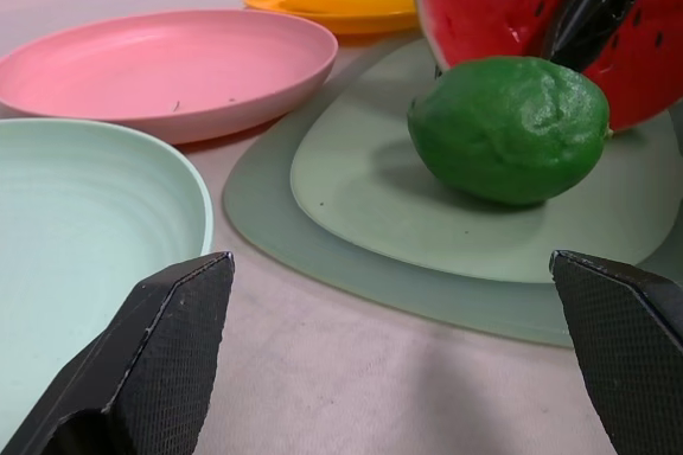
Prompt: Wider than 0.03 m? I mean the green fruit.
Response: yes

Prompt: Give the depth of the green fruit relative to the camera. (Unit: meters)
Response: 0.152 m

